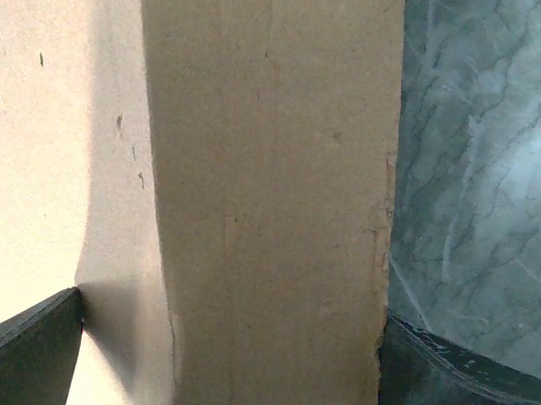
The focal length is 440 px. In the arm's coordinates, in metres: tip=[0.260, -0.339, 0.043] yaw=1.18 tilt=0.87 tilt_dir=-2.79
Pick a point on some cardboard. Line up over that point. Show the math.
Cardboard: pixel (171, 168)
Going straight down, the gripper lands at: (220, 300)
Offset right in the image ≈ 0.022 m, ignoring height (the point only appears left of the landing spot because of the viewpoint)
Offset up in the image ≈ 0.049 m
Image right, in the arm's axes = (cos(yaw), sin(yaw)) = (cos(1.18), sin(1.18)) = (0.381, 0.925)
Image up, in the arm's axes = (-sin(yaw), cos(yaw)) = (-0.925, 0.381)
Move = offset right × image right + offset up × image up = 0.022 × (0.381, 0.925) + 0.049 × (-0.925, 0.381) = (-0.037, 0.039) m
Goal = tip + move = (0.260, -0.339) + (-0.037, 0.039) = (0.223, -0.300) m
Length of the move = √((-0.037)² + 0.039²) = 0.054 m
Already lined up (within 0.02 m)? 0.054 ≥ 0.02, so no
